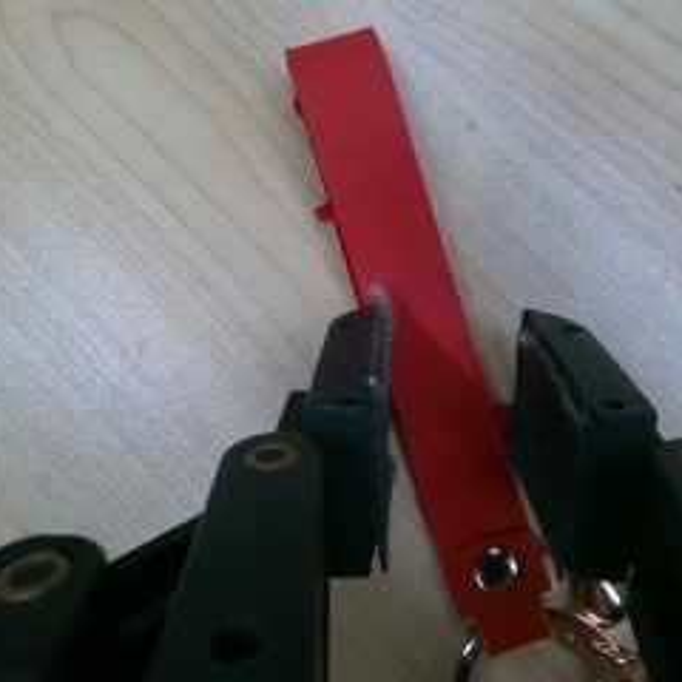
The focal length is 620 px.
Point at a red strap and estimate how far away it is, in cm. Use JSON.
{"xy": [348, 103], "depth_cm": 9.1}
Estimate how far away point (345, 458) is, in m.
0.07
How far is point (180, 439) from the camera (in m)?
0.11
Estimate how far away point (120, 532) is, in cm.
10.8
